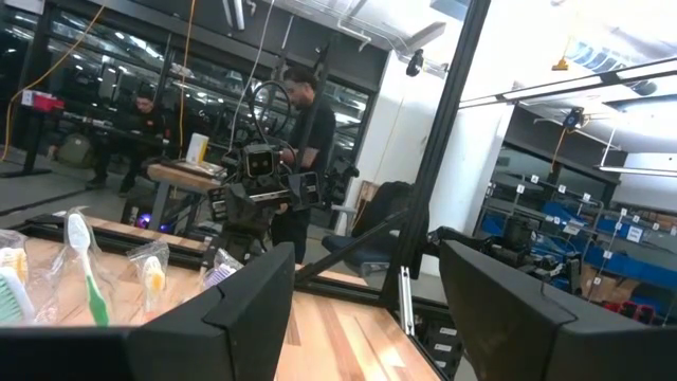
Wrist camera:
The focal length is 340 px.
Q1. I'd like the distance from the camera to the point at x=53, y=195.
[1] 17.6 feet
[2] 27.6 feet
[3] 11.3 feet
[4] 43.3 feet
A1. [3] 11.3 feet

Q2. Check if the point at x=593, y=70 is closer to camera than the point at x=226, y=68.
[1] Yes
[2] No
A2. [1] Yes

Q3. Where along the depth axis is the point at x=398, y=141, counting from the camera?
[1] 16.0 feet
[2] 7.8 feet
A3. [1] 16.0 feet

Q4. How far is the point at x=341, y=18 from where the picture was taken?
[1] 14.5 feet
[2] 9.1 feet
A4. [1] 14.5 feet

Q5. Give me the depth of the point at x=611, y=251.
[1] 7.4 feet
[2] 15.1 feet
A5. [2] 15.1 feet

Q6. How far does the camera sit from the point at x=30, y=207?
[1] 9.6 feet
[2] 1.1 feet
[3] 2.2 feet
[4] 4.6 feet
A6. [1] 9.6 feet

